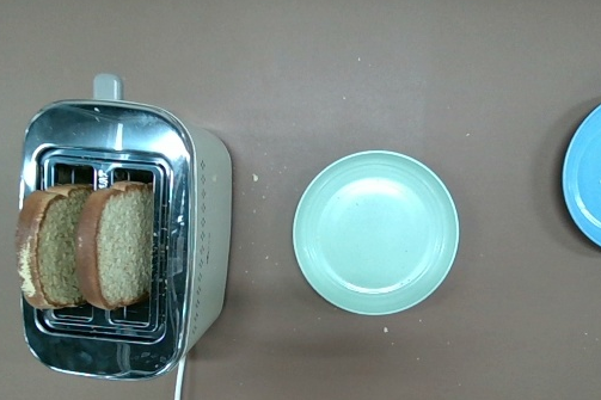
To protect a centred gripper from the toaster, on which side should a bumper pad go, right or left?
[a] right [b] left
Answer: b
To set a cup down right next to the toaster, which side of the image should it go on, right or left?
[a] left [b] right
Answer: a
